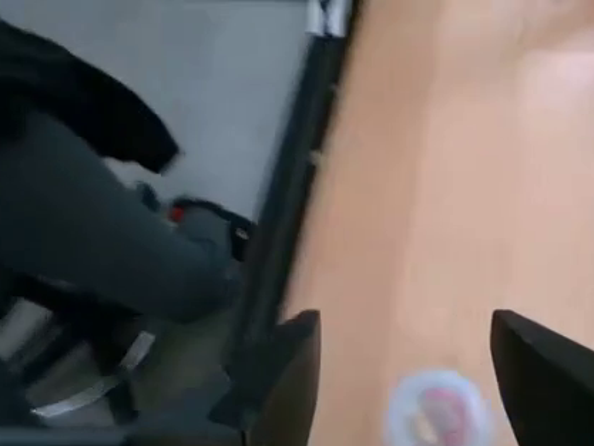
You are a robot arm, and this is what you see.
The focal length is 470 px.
Query: If you widened the canvas to add room next to the white cap at (438, 425) on the side away from the black frame rail at (289, 185), which edge would you extend, left or right?
Result: right
Query: Which horizontal direction in the image must a gripper holding the white cap at (438, 425) go to deliver it to the black frame rail at (289, 185), left or right?
Result: left
